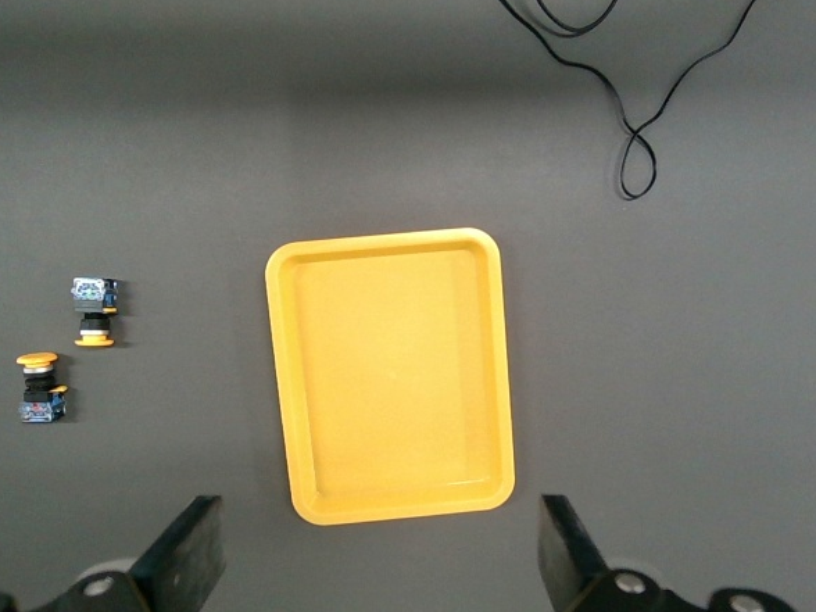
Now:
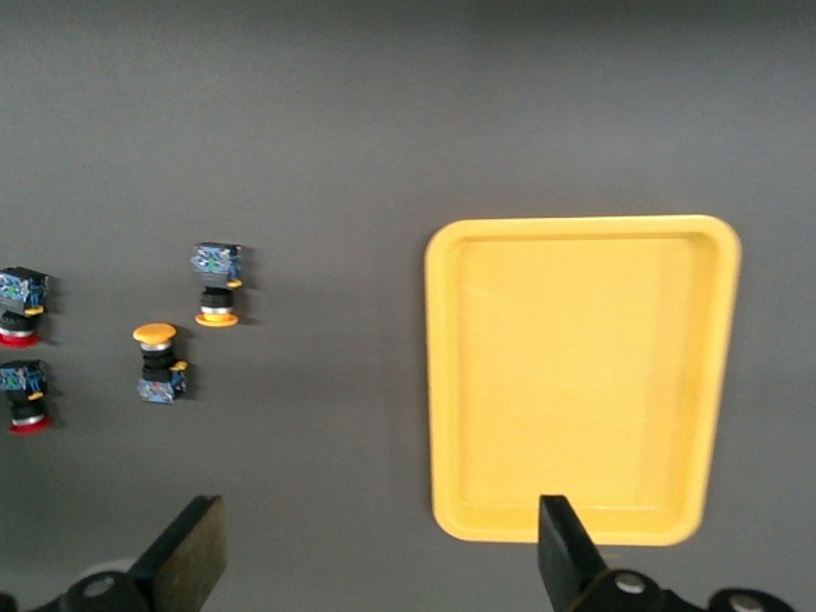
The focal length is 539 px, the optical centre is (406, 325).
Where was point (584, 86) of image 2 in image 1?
[375, 145]
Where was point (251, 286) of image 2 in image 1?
[126, 314]
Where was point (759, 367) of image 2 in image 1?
[540, 348]
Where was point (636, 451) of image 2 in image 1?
[458, 430]
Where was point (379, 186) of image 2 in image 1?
[228, 225]
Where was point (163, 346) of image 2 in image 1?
[44, 369]
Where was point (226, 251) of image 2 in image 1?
[102, 282]
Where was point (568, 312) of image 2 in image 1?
[386, 315]
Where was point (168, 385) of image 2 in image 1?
[48, 405]
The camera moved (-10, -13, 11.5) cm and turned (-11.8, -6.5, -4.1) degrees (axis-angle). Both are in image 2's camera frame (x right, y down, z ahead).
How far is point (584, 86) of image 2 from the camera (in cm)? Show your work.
Same point in image 1: (375, 145)
Lens distortion: small
Without the rotation = (375, 145) rotated by (11.8, 6.5, 4.1) degrees = (455, 10)
Disparity in x = 455 - 584 = -129 px
Pixels from centre = 455 - 406 = 49 px
Depth = (focal length · move right - pixels from centre · move ahead) / disparity = (539 · (-10) - 49 · 11.5) / (-129) = (-5390 - 563.5) / (-129) = -5953.5 / (-129) = 46.2 cm
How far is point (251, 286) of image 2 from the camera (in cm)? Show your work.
Same point in image 1: (126, 314)
Lens distortion: small
Without the rotation = (126, 314) rotated by (11.8, 6.5, 4.1) degrees = (198, 187)
Disparity in y = 187 - 286 = -99 px
Pixels from centre = 187 - 325 = -138 px
Depth = (focal length · move down - pixels from centre · move ahead) / disparity = (539 · (-13) - (-138) · 11.5) / (-99) = (-7007 - (-1587)) / (-99) = -5420 / (-99) = 54.7 cm
